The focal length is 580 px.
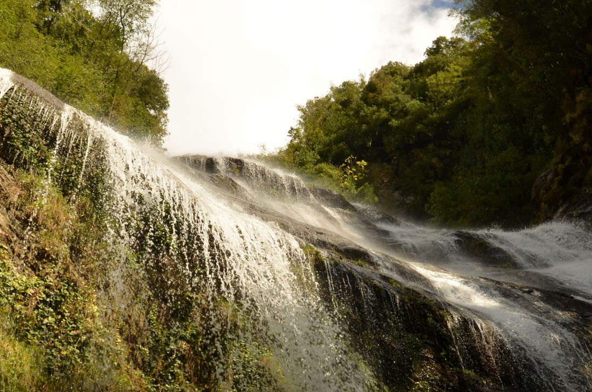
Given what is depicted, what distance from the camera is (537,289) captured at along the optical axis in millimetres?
10264

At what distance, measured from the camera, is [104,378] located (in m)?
6.10

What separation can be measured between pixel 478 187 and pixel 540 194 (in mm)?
3562

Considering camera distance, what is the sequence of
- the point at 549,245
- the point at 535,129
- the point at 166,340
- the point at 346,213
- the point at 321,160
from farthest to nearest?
the point at 321,160 → the point at 535,129 → the point at 346,213 → the point at 549,245 → the point at 166,340

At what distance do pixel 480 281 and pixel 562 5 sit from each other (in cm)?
1069

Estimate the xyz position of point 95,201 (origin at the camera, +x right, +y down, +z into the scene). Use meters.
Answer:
(-2.58, 0.10, 7.76)

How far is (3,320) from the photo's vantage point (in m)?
5.93

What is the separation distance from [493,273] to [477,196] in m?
9.31

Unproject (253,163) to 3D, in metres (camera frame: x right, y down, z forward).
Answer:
(-1.30, -0.99, 18.48)

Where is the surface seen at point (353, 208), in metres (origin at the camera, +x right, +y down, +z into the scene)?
(1.95, 0.44, 19.12)

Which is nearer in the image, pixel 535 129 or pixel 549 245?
pixel 549 245

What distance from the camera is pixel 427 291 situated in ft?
29.6

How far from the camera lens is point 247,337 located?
285 inches

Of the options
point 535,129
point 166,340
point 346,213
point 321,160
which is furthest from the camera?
point 321,160

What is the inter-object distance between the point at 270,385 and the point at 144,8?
61.8ft

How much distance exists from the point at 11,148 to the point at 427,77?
29351 millimetres

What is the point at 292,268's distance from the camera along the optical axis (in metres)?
8.13

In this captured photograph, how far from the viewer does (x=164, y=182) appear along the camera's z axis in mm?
8416

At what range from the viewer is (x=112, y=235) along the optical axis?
296 inches

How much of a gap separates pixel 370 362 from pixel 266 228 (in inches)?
99.4

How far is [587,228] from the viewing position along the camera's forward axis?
1525 centimetres

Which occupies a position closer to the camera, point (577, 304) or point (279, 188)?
point (577, 304)
